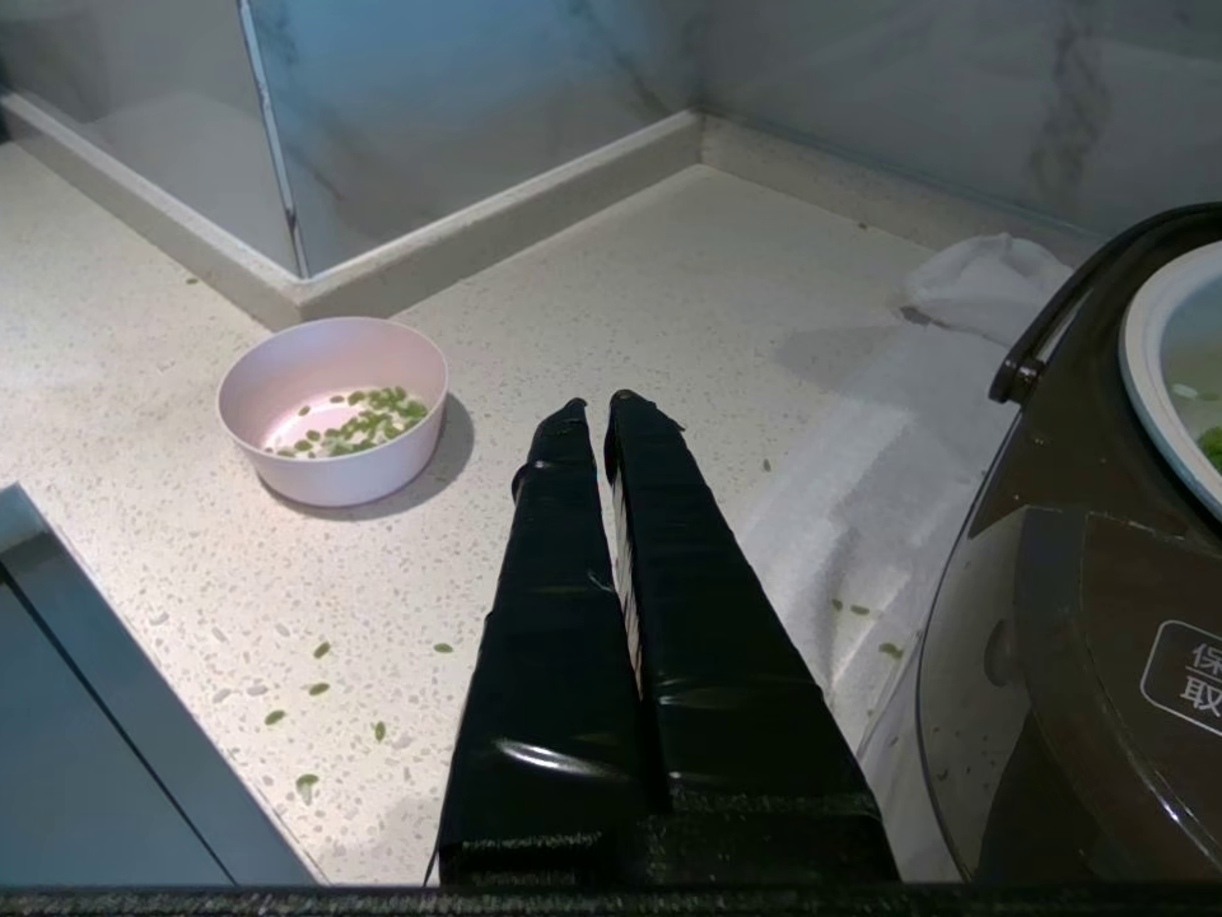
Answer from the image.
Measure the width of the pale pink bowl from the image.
Around 11.6 centimeters

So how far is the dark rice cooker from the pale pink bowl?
Around 32.5 centimeters

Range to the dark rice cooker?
Around 13.2 centimeters

